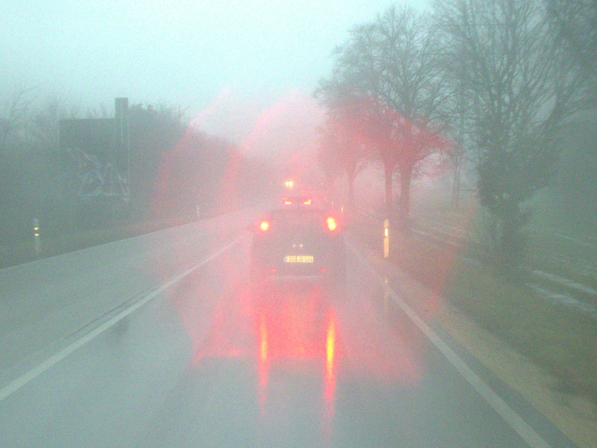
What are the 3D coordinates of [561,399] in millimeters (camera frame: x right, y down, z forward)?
(2083, 1381, 10356)

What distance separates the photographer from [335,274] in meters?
21.4

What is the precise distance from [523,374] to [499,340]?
2.58 m

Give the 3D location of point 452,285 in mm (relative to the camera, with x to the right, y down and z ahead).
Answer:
(2699, 1074, 22912)

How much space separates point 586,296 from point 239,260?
6370 millimetres

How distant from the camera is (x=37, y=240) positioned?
3412cm

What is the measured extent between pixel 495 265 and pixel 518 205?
68.8 inches

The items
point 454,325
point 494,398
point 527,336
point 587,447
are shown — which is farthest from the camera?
point 454,325

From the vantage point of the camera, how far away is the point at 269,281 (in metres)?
21.3

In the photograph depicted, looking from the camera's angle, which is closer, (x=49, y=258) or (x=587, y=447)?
(x=587, y=447)

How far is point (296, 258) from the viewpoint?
70.1ft

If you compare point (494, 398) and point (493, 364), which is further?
point (493, 364)

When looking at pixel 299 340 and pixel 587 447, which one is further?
pixel 299 340

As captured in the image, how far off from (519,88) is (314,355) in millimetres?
15479

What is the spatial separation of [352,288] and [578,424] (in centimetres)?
1221

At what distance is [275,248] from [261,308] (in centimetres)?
100

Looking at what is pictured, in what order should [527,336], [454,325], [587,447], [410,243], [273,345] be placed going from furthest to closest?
[410,243]
[273,345]
[454,325]
[527,336]
[587,447]

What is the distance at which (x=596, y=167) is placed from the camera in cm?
2312

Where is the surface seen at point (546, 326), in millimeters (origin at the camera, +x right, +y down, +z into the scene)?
(3058, 1253, 16117)

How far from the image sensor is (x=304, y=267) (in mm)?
21391

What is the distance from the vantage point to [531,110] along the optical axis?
33567 mm

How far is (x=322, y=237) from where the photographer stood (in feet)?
70.3

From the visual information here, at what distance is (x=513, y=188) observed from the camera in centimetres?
3513
